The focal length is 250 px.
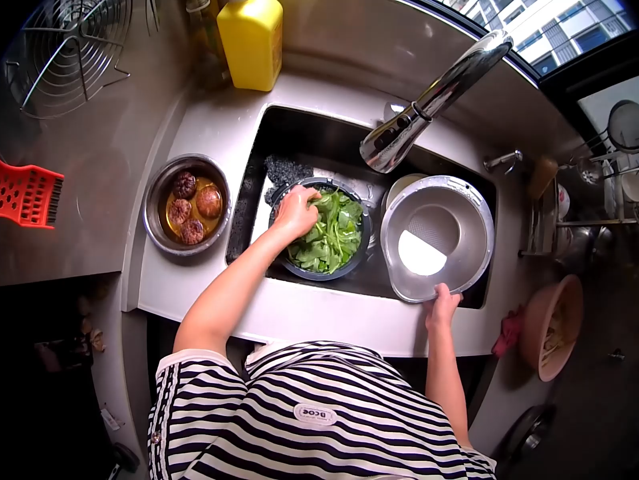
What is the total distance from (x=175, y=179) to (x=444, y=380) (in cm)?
61.7

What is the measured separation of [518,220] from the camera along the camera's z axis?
0.535 metres

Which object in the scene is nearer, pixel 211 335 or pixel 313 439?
pixel 313 439

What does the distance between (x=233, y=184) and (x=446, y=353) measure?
50.9cm

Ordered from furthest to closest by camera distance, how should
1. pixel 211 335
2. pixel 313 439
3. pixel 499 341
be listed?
1. pixel 499 341
2. pixel 211 335
3. pixel 313 439

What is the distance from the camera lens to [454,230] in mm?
523

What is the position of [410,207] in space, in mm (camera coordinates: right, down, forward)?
(219, -79, 561)

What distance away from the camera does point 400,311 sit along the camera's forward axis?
1.548 feet

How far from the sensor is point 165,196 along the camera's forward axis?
0.397m

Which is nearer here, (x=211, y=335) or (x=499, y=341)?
(x=211, y=335)

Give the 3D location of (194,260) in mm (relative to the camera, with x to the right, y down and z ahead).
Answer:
(-235, 35, 418)

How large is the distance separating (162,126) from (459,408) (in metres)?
0.756

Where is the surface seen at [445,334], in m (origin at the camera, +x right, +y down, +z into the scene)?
(0.234, 0.175, 0.392)

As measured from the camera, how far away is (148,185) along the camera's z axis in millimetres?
361

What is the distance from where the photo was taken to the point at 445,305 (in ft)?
1.352

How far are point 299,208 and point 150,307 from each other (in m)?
0.355

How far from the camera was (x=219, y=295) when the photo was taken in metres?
0.321

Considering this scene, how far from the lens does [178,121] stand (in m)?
0.416

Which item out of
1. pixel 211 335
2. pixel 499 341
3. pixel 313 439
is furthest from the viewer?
pixel 499 341

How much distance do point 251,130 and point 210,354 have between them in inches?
15.99

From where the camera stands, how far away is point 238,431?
131mm

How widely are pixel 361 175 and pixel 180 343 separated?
2.228 ft

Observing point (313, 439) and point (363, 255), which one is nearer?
point (313, 439)
